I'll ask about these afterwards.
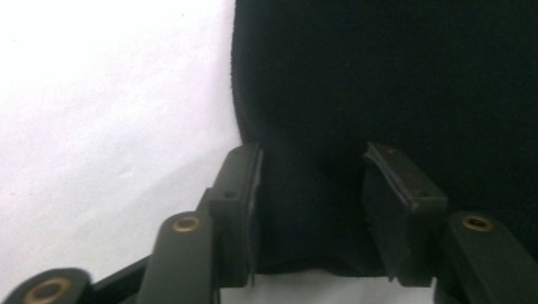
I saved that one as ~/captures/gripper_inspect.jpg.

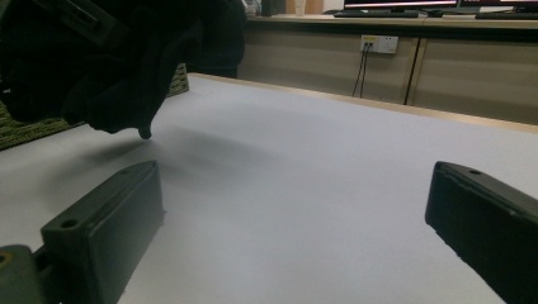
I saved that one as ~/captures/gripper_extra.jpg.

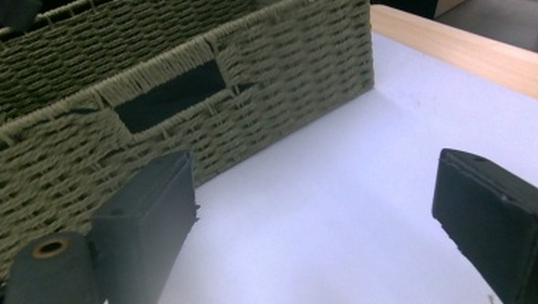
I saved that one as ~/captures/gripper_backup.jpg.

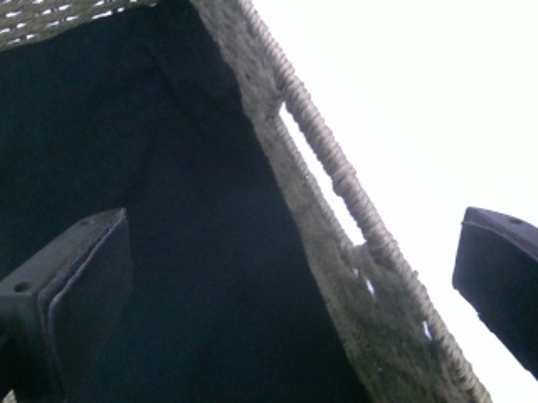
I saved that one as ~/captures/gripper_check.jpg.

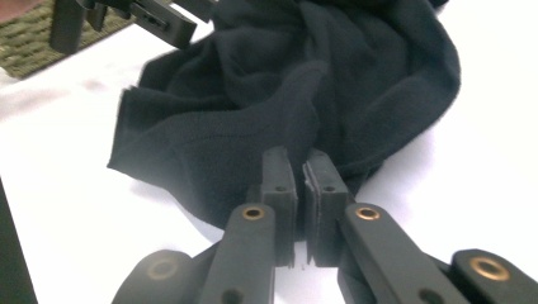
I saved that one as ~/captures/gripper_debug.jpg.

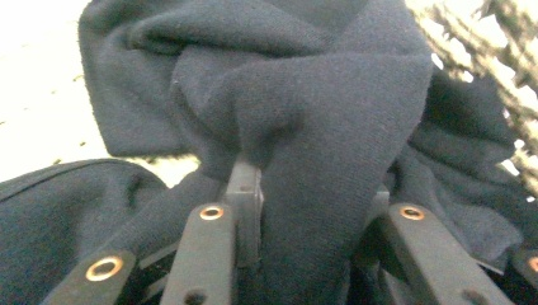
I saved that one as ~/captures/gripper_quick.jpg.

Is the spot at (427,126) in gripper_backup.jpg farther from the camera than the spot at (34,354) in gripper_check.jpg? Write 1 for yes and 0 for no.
1

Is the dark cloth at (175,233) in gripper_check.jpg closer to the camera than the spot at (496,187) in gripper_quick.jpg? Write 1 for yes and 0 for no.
0

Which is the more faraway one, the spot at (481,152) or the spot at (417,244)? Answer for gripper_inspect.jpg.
The spot at (481,152)

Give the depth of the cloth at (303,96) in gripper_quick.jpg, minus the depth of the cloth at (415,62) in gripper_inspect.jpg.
-2.5 inches

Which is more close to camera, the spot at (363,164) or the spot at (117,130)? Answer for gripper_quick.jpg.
The spot at (363,164)

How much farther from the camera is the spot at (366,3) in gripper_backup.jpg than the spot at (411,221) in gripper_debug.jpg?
5.3 inches

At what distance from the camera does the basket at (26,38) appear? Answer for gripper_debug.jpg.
11.7 inches

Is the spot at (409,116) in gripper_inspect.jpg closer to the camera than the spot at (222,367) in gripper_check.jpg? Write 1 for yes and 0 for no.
1

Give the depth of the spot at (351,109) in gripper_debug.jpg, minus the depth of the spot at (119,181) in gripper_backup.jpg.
-3.9 inches

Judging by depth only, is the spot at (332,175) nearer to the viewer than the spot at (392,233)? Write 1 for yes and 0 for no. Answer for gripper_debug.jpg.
0

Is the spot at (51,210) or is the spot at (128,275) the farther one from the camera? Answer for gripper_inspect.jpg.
The spot at (51,210)

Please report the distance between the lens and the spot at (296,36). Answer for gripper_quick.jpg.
3.6 inches

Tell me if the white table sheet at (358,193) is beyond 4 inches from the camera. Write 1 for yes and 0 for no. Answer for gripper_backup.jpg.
1

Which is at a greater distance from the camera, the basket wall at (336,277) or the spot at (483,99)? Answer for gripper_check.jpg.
The spot at (483,99)

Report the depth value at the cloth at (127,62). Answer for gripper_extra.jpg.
8.9 inches

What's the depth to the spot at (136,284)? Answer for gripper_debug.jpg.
2.0 inches

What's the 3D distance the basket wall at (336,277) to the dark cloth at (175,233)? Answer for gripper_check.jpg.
4.3 inches

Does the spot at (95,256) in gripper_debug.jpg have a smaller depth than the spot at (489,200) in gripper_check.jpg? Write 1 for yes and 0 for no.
1

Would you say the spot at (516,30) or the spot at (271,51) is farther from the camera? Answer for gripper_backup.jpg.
The spot at (516,30)

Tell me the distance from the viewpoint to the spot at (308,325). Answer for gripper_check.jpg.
9.3 inches

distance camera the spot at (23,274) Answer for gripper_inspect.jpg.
3.8 inches

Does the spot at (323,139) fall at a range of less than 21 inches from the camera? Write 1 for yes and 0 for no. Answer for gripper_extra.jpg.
1

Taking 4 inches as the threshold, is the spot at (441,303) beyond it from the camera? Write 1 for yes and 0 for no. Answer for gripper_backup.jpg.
1

